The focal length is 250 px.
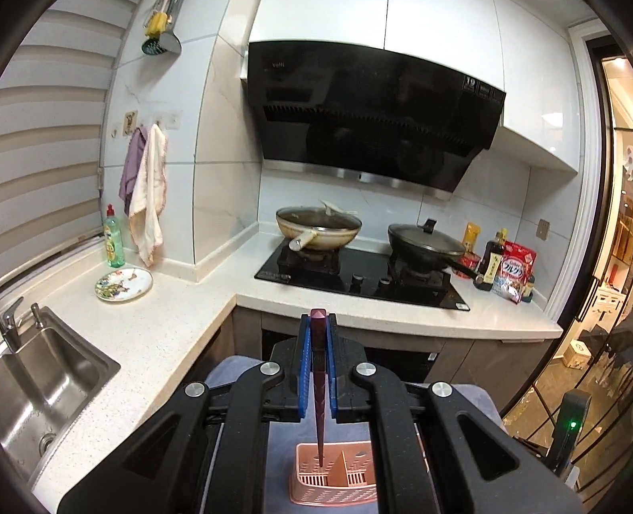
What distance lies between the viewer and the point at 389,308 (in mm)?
717

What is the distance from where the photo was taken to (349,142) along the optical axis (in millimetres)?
904

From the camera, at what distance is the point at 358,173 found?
3.349 ft

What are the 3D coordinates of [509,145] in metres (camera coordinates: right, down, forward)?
(0.857, -0.497, 0.757)

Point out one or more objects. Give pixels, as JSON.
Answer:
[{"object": "chopstick", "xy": [319, 397]}, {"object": "pink slotted utensil basket", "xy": [337, 483]}]

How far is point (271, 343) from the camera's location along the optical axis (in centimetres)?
75.7

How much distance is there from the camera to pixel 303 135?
90.7 cm

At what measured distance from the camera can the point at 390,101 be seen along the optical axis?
0.658m

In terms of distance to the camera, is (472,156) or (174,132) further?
(472,156)

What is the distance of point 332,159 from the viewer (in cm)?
98.7

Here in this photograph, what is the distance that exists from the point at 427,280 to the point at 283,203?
0.749 metres

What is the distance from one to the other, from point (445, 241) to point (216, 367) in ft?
2.700

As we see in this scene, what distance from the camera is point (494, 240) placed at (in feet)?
2.821

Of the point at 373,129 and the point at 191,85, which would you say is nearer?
the point at 191,85

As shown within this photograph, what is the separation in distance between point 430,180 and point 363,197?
0.327m

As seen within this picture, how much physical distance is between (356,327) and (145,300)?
0.607 metres

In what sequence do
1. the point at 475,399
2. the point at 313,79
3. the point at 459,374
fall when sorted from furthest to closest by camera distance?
the point at 459,374 > the point at 313,79 > the point at 475,399

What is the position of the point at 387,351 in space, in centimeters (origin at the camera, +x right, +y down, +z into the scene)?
(22.4, 29.9, 71.5)
